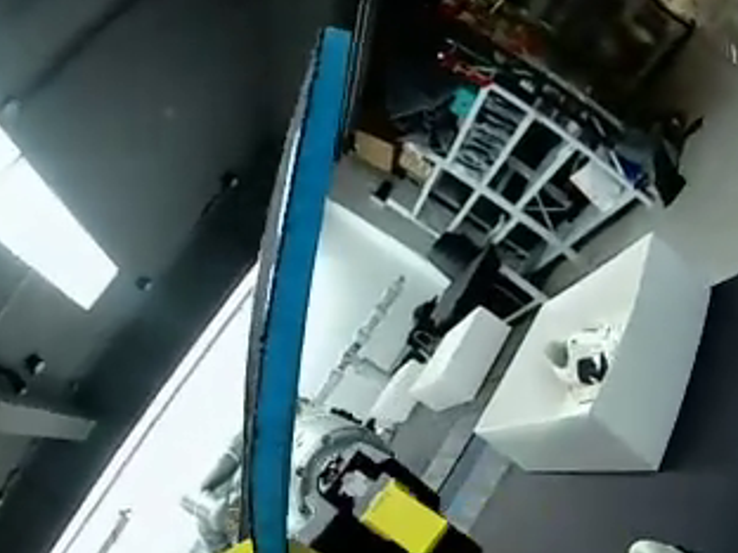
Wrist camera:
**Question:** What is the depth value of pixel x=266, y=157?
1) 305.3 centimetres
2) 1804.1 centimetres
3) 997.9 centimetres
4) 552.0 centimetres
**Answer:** 4

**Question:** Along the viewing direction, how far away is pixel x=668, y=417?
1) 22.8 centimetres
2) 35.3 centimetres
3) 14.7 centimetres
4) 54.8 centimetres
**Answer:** 4

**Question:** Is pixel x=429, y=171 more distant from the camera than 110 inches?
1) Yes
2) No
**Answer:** 1

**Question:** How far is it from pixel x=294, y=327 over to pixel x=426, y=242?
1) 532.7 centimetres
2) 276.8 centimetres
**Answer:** 1

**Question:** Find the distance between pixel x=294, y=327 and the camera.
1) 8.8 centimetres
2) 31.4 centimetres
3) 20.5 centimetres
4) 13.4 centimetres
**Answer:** 1

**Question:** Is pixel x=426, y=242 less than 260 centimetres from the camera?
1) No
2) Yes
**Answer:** 1

